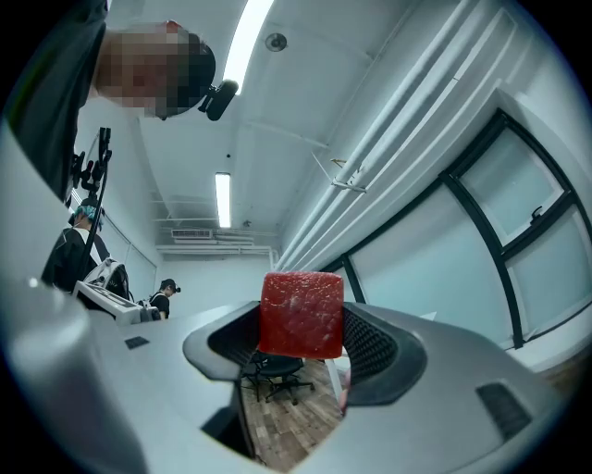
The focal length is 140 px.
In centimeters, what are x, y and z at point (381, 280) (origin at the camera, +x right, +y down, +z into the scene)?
(107.1, 57.1, 159.8)

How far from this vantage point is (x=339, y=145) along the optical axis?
5.520 ft

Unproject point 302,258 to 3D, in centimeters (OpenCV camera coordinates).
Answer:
(8.9, 41.2, 256.0)

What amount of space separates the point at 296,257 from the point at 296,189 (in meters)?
1.345

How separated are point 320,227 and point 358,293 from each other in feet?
3.677

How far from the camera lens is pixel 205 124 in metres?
1.433

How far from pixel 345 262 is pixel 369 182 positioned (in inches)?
51.11

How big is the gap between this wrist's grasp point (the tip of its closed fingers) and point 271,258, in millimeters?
3283

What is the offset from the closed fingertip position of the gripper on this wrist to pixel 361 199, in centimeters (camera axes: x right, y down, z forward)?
(68.8, -45.3, 130.4)

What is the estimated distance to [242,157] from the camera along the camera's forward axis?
1.955 m

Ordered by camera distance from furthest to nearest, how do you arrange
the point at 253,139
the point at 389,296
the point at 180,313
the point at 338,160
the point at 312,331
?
1. the point at 180,313
2. the point at 253,139
3. the point at 389,296
4. the point at 338,160
5. the point at 312,331

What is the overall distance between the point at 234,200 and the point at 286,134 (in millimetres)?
1632

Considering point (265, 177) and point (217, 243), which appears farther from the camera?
point (217, 243)

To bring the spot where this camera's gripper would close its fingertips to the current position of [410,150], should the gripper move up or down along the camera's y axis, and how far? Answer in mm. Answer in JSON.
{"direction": "up", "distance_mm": 800}

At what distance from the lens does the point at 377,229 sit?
163.4cm

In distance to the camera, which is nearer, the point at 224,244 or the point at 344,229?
the point at 344,229

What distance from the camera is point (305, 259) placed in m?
2.608

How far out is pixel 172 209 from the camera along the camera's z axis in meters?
2.362

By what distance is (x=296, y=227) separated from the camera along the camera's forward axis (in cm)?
296.5

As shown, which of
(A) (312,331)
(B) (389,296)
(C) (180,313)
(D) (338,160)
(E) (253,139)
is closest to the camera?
(A) (312,331)

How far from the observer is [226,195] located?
6.163 ft

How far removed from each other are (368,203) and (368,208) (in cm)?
6.3

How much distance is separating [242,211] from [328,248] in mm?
2000

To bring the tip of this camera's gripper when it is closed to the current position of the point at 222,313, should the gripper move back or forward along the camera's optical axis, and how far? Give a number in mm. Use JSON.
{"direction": "back", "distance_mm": 35}

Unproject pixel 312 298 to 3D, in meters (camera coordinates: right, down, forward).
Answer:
(0.010, 0.043, 0.092)

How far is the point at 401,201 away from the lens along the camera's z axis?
1.180 meters

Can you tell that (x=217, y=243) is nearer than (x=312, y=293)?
No
